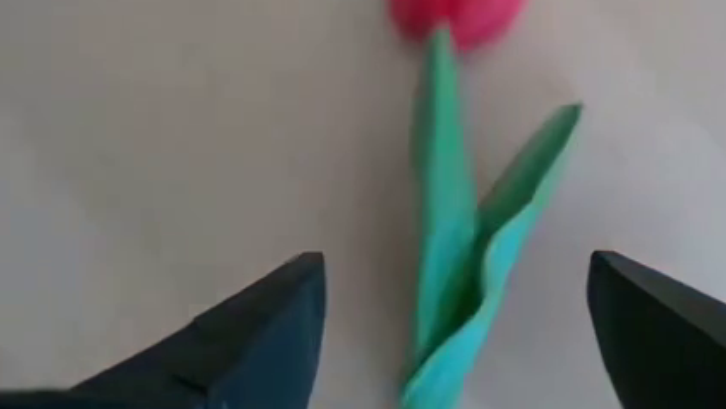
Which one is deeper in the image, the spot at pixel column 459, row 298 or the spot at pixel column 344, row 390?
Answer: the spot at pixel column 344, row 390
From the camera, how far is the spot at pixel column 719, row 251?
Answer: 142 mm
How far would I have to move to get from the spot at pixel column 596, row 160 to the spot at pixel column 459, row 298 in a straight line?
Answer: 52 mm
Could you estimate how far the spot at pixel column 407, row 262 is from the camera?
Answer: 155 mm
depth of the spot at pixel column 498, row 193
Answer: 145 mm
